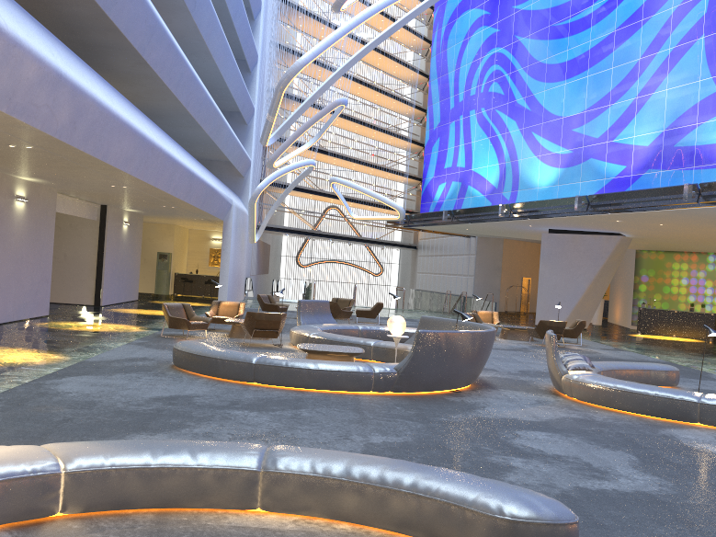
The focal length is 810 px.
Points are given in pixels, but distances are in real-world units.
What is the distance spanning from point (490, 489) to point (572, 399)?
8.04 meters

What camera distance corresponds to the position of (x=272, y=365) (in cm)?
1179

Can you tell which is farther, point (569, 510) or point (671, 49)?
point (671, 49)

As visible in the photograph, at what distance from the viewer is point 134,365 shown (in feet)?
43.1

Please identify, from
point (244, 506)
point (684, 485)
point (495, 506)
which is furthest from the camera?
point (684, 485)

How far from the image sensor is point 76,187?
20.7 meters

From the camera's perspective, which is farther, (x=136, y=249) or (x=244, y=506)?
(x=136, y=249)

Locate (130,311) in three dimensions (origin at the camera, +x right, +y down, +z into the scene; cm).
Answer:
(-734, 138, 2593)

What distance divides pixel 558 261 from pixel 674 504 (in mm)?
28162

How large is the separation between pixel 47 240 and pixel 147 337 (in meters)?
5.41

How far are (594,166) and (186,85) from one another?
49.1 feet

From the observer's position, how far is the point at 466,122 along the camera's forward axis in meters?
38.5

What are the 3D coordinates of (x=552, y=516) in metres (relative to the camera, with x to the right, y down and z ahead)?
(1.19, 1.52, 5.04)

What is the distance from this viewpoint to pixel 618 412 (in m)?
12.0

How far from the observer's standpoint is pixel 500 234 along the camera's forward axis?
40613 mm

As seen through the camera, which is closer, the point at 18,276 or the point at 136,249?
the point at 18,276

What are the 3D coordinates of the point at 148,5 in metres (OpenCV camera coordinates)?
(-4.12, -5.16, 15.87)

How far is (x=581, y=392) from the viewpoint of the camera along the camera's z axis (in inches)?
494

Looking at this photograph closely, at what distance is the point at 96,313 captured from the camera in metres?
24.1

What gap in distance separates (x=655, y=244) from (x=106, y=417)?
3225 cm

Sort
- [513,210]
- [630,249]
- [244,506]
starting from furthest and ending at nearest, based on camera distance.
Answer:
[630,249]
[513,210]
[244,506]

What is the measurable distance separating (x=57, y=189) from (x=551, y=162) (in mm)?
18388

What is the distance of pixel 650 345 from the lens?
2754 cm
